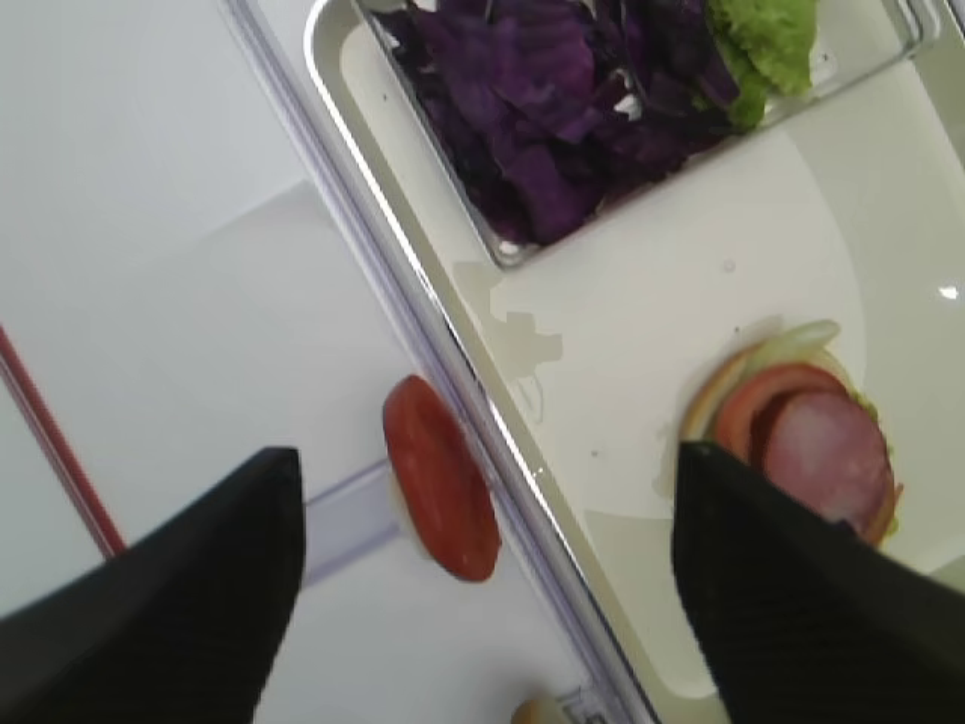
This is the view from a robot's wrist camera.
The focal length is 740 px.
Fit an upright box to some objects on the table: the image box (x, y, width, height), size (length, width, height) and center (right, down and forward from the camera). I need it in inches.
1. red sausage: [383, 376, 118, 206], [3.2, 1.1, 2.5], [-0.7, 1.8, 12.3] in

